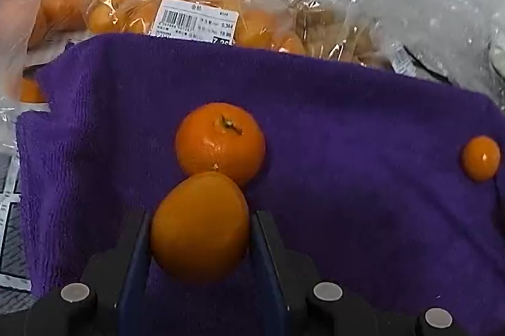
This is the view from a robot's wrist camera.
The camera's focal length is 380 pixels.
Work out how far the large orange seen at (200,226) is from the camera's viewpoint.
106 mm
Work out how far the purple towel seen at (363,185) is from the camera's viewpoint.
204 mm
Grasp planning: width of the large orange seen at (200,226)?
29 mm
Distance, the purple towel seen at (363,185) to the large orange seen at (200,226)?
138 mm
